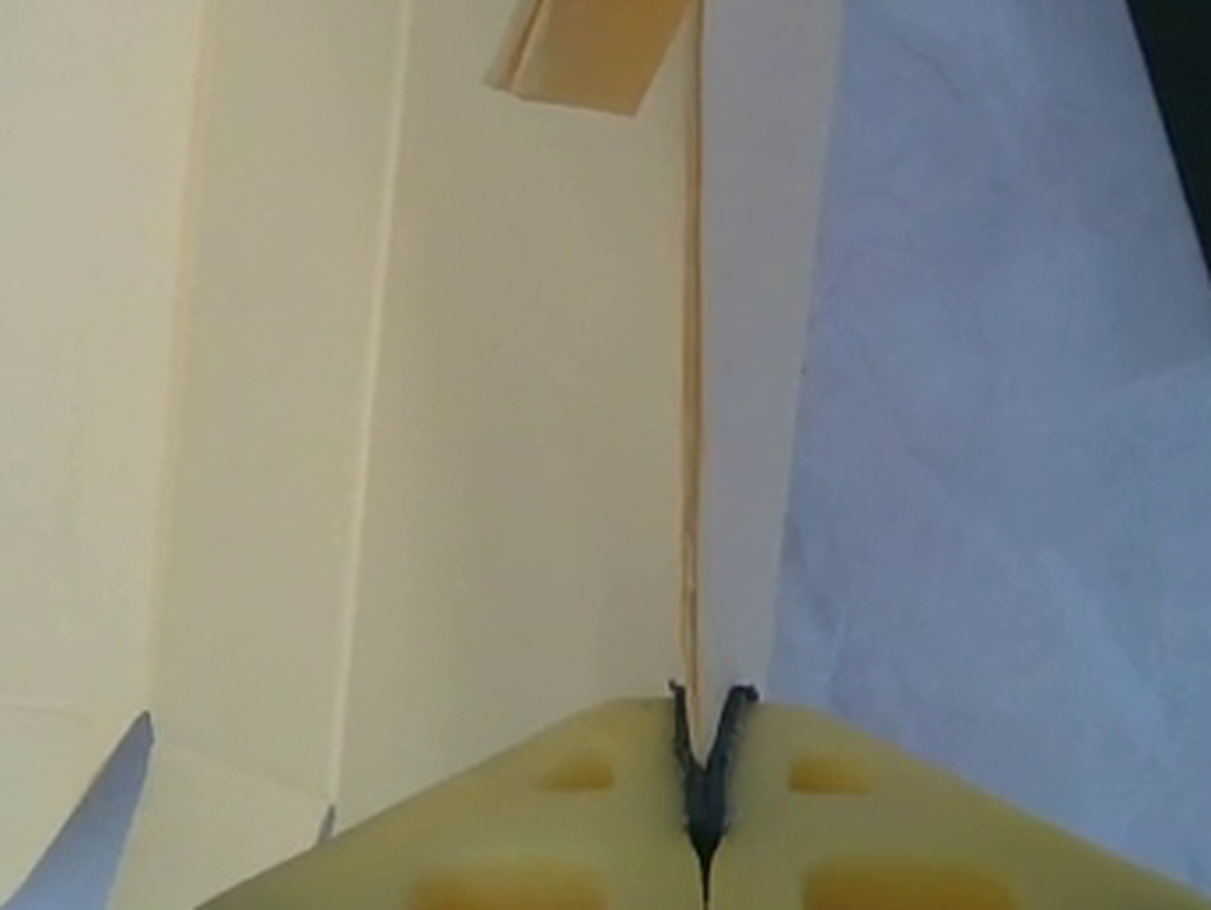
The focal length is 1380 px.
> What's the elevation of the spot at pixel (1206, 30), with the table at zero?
Around 1.0 inches
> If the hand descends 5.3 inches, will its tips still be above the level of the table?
Yes
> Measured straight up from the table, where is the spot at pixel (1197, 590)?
Around 0.0 inches
